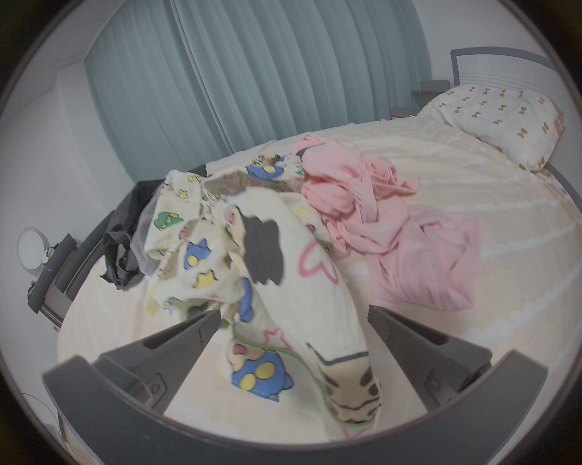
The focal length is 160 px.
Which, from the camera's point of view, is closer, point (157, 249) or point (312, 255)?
point (312, 255)

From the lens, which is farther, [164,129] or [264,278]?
[164,129]

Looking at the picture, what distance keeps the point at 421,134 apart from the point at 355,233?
52.4 centimetres

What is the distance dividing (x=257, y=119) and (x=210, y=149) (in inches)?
20.31

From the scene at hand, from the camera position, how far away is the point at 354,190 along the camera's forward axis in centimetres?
14.7

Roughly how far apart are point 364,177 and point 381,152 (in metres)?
0.23

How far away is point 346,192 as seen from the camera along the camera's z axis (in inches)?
5.78

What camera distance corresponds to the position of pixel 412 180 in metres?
0.19

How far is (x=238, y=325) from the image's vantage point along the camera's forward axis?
94mm

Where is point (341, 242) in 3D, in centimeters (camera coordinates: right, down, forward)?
(4.7, 0.9, 14.0)

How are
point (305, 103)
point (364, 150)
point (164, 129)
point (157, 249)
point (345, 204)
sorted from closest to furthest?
point (345, 204) < point (157, 249) < point (364, 150) < point (305, 103) < point (164, 129)

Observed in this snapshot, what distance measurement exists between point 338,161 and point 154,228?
280 millimetres

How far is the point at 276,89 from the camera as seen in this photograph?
0.86 meters

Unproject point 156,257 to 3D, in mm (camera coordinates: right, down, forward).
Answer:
(-188, 34, 176)

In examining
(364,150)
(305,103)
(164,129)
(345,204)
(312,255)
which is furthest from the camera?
(164,129)

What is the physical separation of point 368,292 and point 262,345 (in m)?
0.09

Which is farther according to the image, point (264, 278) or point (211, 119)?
point (211, 119)

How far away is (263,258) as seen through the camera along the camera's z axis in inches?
3.01

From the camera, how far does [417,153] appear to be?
0.27 meters

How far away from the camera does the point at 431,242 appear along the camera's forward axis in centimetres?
11.0

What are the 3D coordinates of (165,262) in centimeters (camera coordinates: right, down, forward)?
(-15.0, 3.5, 15.4)

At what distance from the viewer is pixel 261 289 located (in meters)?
0.08

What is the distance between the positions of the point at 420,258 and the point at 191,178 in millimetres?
344
